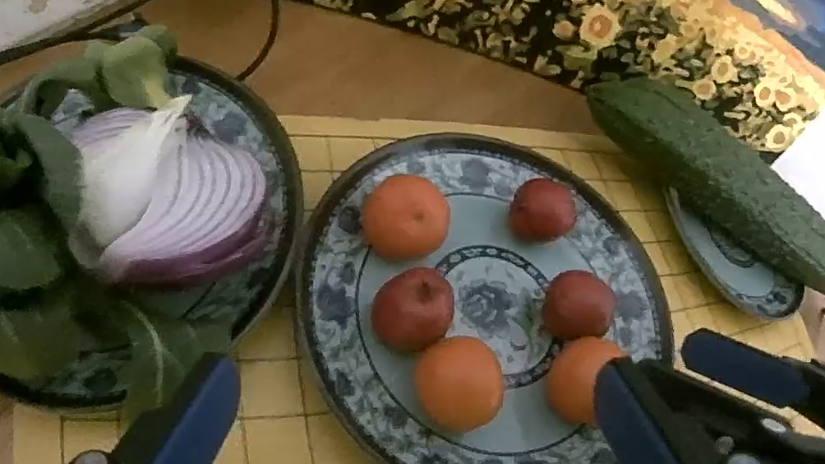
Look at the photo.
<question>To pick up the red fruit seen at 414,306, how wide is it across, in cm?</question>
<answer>3.2</answer>
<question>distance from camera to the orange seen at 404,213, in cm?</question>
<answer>19.4</answer>
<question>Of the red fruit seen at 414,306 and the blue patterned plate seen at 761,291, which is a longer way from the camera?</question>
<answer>blue patterned plate</answer>
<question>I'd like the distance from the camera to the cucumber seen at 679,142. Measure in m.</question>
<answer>0.257</answer>
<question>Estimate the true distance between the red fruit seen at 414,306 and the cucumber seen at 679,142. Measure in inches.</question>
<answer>7.4</answer>
